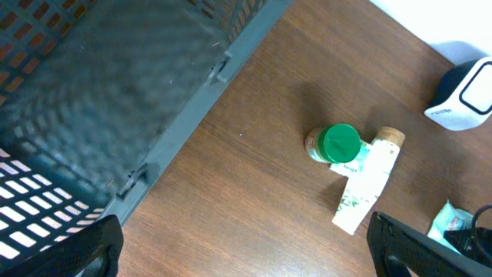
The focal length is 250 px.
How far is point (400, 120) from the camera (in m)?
0.52
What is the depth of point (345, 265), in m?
0.49
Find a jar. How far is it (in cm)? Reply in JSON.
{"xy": [332, 141], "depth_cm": 40.6}
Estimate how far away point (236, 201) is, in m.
0.46
